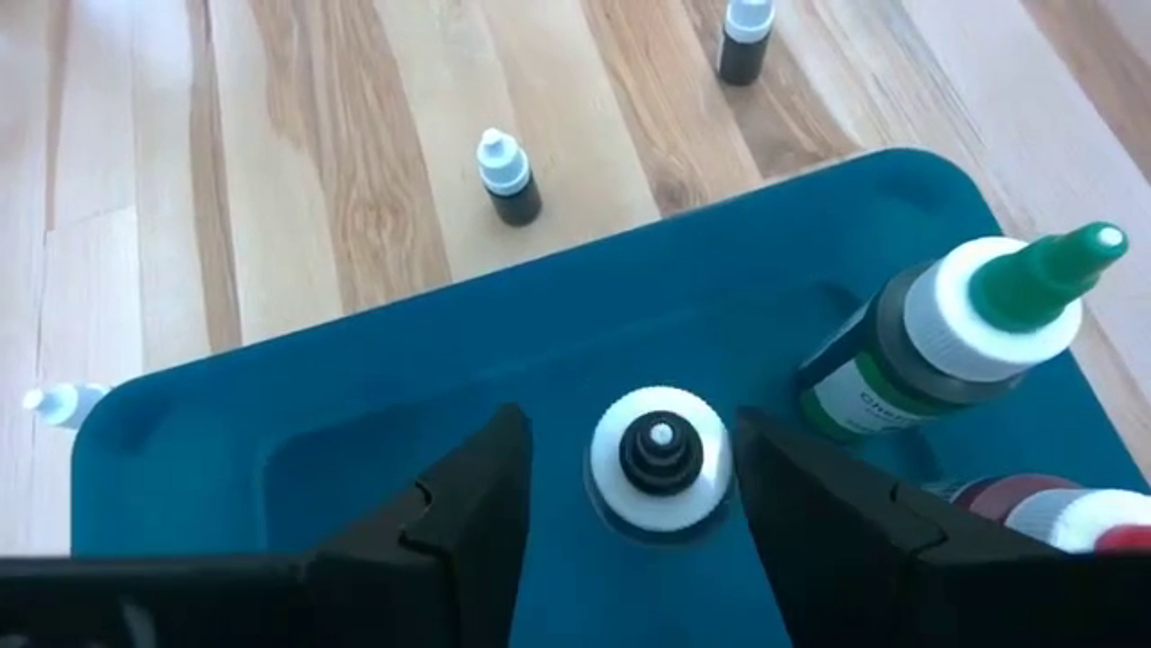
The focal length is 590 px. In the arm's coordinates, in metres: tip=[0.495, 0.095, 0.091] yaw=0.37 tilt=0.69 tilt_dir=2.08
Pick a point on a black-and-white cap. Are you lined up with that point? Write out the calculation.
Black-and-white cap: pixel (660, 458)
Spot straight below the gripper: (634, 427)
Gap right in the image: about 0.004 m
Gap up in the image: about -0.006 m
Image right, in the arm's axes = (cos(yaw), sin(yaw)) = (cos(0.37), sin(0.37)) = (0.932, 0.362)
Image up, in the arm's axes = (-sin(yaw), cos(yaw)) = (-0.362, 0.932)
Move = gap right * image right + gap up * image up = 0.004 * (0.932, 0.362) + (-0.006) * (-0.362, 0.932) = (0.006, -0.004) m
Goal = tip + move = (0.495, 0.095) + (0.006, -0.004) = (0.501, 0.091) m
Length of the move = sqrt(0.006^2 + (-0.004)^2) = 0.007 m
Lined up (within 0.02 m)? 0.007 < 0.02, so yes
